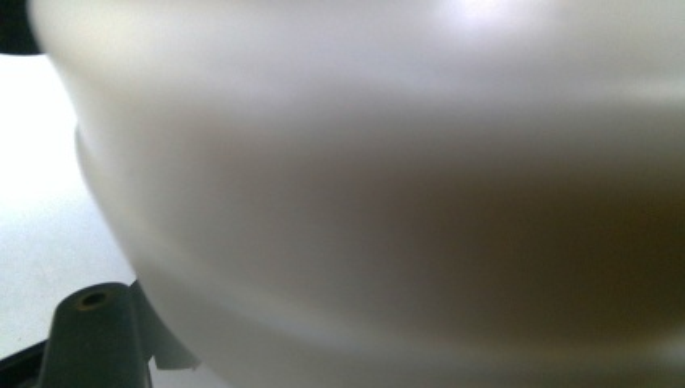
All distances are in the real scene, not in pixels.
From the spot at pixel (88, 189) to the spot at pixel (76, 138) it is 5.3 cm.
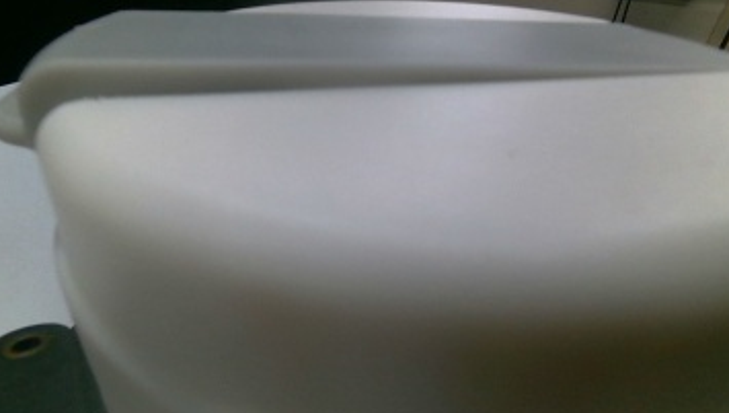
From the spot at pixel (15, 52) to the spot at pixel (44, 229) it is 60.4 cm.
